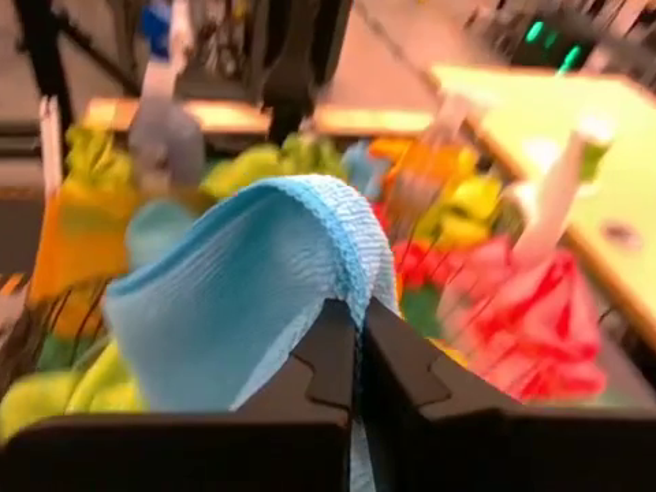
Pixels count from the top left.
Tell me the distance from the camera to the spot at pixel <567, 90>. Round it. Maybe 130 cm.
camera to the spot at pixel <651, 256> distance pls
Round it. It's roughly 80 cm from the lens.
What depth does the camera see the spot at pixel <250, 163> at? Round it. Roughly 63 cm from the viewpoint.
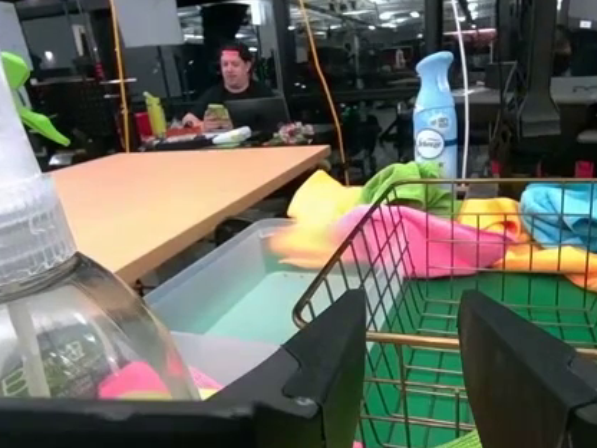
Tell me the distance from the camera to the spot at pixel <455, 241>. Round it. Maybe 49 cm.
camera to the spot at pixel <139, 345> distance pls
Round it. It's roughly 13 cm from the lens.
What depth does the camera see the spot at pixel <317, 101> at? Round it. Roughly 341 cm from the viewpoint.
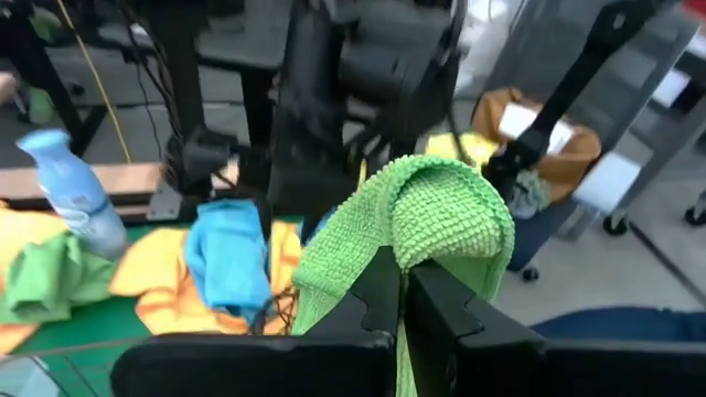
Tell me the distance from the camera to the spot at pixel <156, 318>. Round it. Maybe 50 cm.
camera to the spot at pixel <614, 127> distance pls
Round it. It's roughly 105 cm from the lens.
What depth does the camera see the spot at pixel <378, 45> at? Round it. Roughly 22 cm from the viewpoint.
